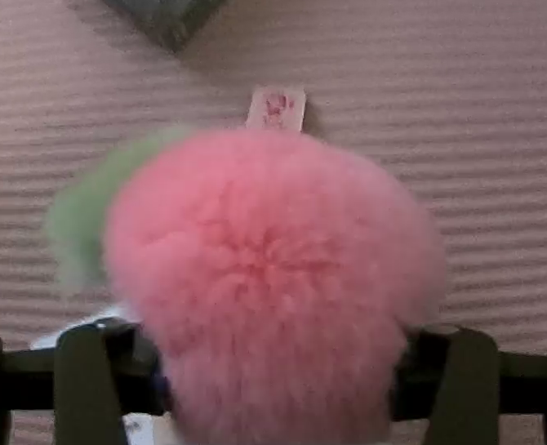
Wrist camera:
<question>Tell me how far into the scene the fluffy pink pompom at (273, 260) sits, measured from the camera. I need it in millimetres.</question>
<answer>95</answer>
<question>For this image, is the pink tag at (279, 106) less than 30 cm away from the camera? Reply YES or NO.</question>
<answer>YES</answer>
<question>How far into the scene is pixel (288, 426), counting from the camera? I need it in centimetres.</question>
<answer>8.9</answer>
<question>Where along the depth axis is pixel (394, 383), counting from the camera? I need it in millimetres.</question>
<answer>95</answer>
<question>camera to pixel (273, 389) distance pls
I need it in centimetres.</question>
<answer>8.9</answer>
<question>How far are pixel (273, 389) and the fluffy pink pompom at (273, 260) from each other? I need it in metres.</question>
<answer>0.021</answer>
